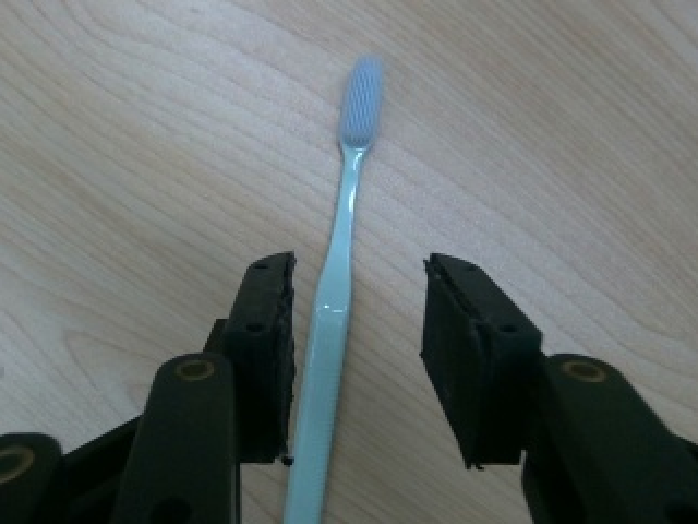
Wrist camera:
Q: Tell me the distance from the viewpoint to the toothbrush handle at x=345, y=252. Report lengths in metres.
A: Close to 0.162 metres.
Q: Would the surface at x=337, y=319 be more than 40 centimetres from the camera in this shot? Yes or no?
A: No
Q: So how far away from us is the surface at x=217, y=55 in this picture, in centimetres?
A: 15.8 centimetres.
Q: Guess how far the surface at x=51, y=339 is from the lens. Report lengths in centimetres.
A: I'd estimate 15.7 centimetres.
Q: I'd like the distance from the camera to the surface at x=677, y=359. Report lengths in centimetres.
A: The surface at x=677, y=359 sits about 17.4 centimetres away.
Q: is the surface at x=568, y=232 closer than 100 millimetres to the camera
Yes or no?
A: No
